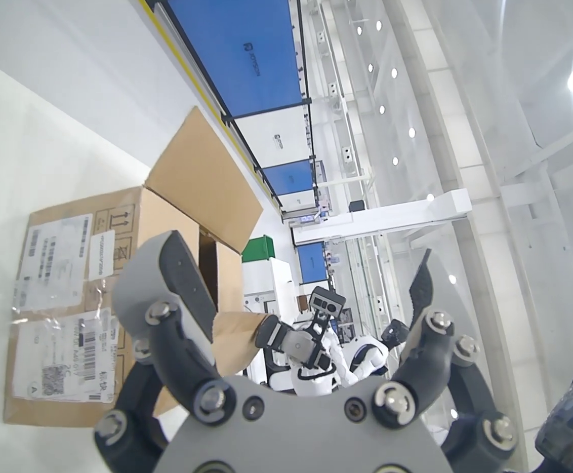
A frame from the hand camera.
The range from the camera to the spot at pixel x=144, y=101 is 1.64 meters.
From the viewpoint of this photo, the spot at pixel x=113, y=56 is 1.39 meters away.
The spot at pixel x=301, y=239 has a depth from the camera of 6.71 meters.
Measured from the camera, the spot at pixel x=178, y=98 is 2.12 meters away.
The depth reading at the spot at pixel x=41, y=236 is 0.28 meters.
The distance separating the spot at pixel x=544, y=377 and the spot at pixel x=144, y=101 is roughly 6.89 meters.
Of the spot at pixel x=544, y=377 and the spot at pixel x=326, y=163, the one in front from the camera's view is the spot at pixel x=544, y=377.
